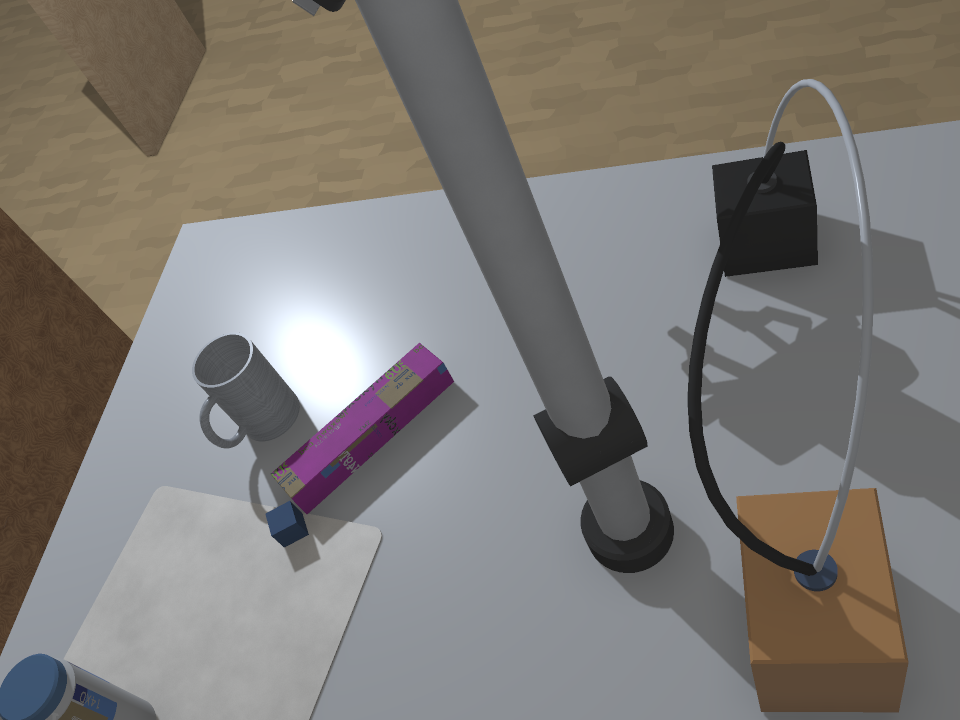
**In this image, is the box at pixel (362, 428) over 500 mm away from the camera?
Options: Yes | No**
Yes

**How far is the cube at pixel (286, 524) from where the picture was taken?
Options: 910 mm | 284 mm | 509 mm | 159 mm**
910 mm

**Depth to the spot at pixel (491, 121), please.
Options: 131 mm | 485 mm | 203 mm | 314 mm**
485 mm

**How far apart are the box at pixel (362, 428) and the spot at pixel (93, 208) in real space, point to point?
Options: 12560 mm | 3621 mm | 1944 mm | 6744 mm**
1944 mm

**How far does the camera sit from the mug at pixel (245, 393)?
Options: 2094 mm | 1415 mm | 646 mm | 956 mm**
956 mm

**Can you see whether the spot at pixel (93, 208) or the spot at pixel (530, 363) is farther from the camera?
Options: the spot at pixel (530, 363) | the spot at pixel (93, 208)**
the spot at pixel (93, 208)

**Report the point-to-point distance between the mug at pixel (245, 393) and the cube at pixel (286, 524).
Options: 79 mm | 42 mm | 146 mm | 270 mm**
146 mm

